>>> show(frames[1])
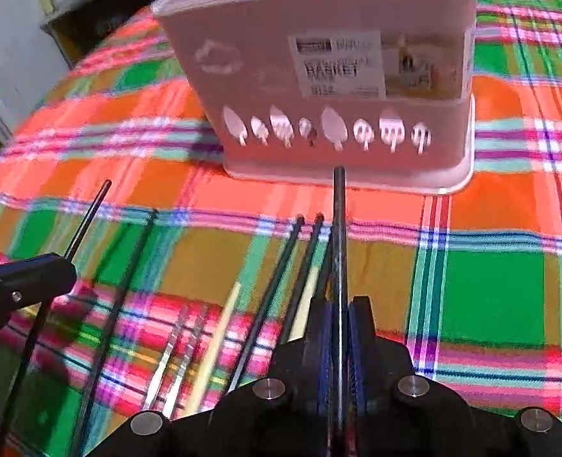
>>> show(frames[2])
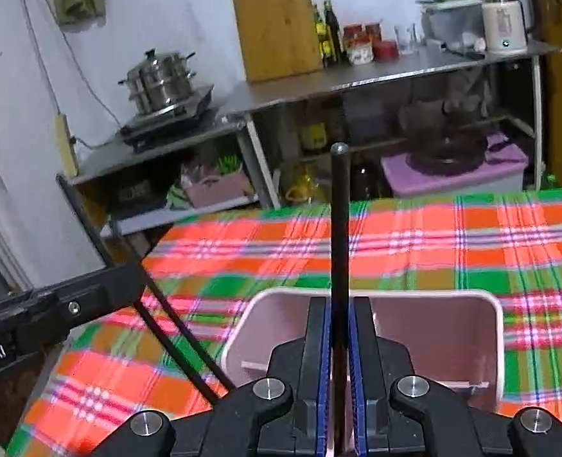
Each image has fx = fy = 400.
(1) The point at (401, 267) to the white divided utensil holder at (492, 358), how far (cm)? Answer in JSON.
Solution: {"result_cm": 26.0}
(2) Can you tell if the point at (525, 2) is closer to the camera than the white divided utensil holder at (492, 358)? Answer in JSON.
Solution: {"result": false}
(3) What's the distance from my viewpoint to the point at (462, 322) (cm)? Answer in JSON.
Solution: {"result_cm": 20.2}
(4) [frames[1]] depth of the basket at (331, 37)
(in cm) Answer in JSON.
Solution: {"result_cm": 14.0}
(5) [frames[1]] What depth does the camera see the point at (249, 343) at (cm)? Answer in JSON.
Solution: {"result_cm": 16.8}
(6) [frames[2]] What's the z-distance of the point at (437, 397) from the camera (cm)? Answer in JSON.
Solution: {"result_cm": 7.3}
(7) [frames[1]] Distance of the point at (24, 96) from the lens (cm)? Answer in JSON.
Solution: {"result_cm": 112.1}
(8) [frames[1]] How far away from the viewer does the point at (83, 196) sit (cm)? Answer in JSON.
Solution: {"result_cm": 26.6}
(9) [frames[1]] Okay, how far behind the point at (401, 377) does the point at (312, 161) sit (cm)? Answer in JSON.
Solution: {"result_cm": 12.6}
